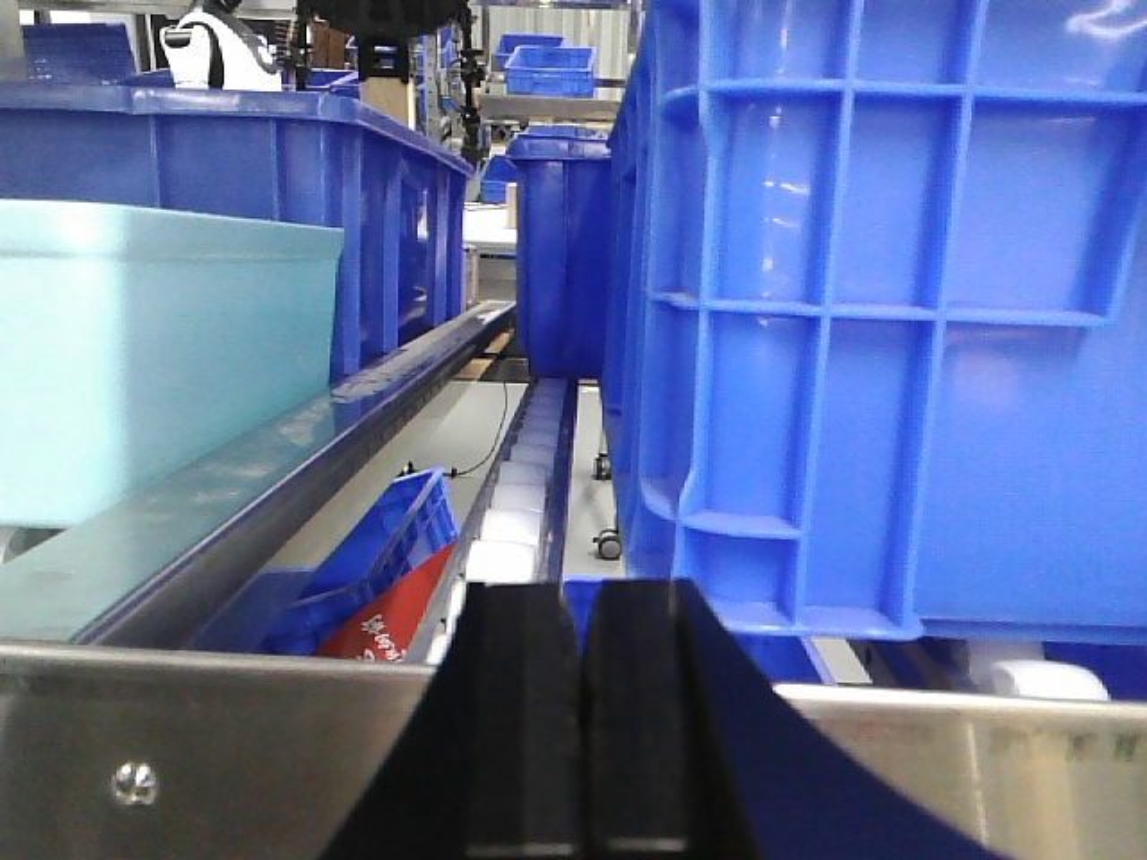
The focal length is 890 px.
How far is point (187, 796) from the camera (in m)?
0.185
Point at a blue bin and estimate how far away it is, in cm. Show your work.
Position in the image: (563, 171)
Edge pixels: (558, 139), (568, 377)
Apparent span = sqrt((568 - 558)^2 + (377 - 139)^2) = 238 px
Physical span: about 17.6 cm
Depth = focal length * physical span / apparent span = 890 * 17.6 / 238 = 65.8 cm
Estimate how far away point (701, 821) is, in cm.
7.4
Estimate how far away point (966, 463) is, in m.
0.234
